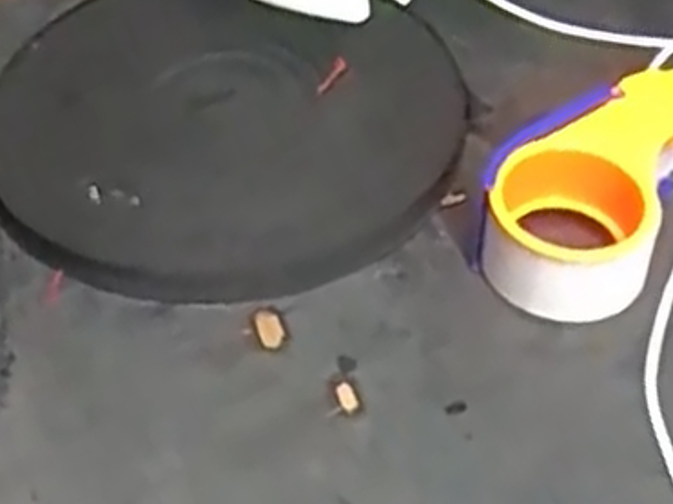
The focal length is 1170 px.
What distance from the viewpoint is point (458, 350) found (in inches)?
23.03

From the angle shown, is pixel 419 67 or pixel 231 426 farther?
pixel 419 67

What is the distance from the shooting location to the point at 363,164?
64.6cm

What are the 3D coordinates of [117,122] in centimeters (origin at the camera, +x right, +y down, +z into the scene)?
(-12.7, -7.5, 66.8)

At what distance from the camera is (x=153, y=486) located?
520 mm

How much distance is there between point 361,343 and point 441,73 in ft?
0.64

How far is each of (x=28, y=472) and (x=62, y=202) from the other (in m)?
0.16

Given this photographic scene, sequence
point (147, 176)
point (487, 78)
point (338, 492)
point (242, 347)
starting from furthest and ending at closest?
point (487, 78) → point (147, 176) → point (242, 347) → point (338, 492)

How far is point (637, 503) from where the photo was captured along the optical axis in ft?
1.71

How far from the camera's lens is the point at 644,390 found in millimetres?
567

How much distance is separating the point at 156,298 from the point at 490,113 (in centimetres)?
23.7

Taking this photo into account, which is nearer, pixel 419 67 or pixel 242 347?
pixel 242 347

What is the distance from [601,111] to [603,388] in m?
0.15

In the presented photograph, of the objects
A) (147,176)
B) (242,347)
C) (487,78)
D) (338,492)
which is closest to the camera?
(338,492)

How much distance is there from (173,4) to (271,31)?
0.220ft

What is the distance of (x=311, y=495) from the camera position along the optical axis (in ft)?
1.71

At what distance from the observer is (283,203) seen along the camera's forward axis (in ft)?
2.08

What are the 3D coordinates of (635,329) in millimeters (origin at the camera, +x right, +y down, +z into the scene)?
(145, 36, 597)

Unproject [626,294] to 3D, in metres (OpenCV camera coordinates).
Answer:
(0.140, 0.019, 0.592)

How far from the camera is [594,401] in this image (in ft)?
1.84

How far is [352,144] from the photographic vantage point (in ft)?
2.15

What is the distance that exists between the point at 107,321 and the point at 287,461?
122 millimetres

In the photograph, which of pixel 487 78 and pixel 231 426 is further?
pixel 487 78
